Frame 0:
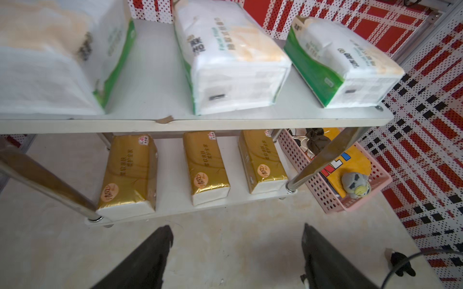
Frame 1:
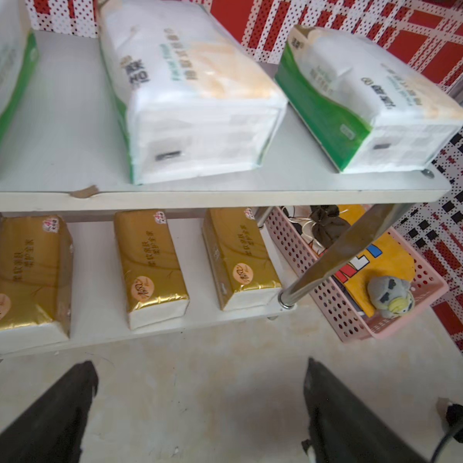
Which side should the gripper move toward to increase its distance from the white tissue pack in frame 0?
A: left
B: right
A: left
